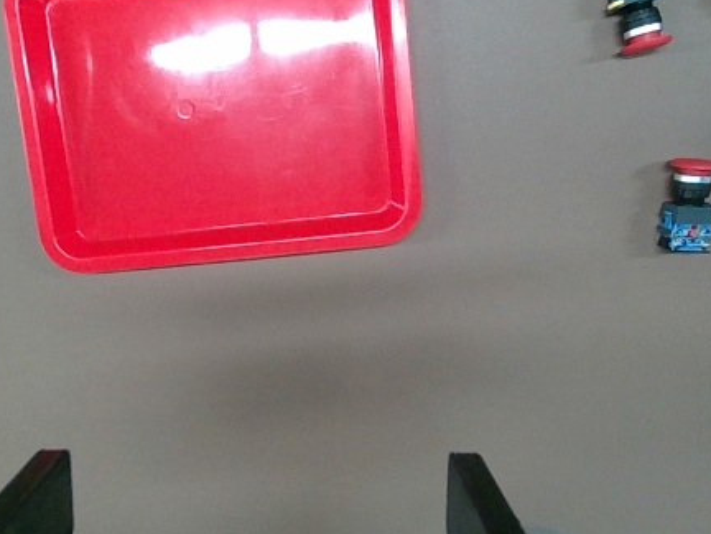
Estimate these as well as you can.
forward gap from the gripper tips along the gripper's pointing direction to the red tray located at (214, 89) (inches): 16.0
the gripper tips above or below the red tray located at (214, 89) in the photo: below
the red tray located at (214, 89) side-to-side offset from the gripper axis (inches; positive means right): -2.6
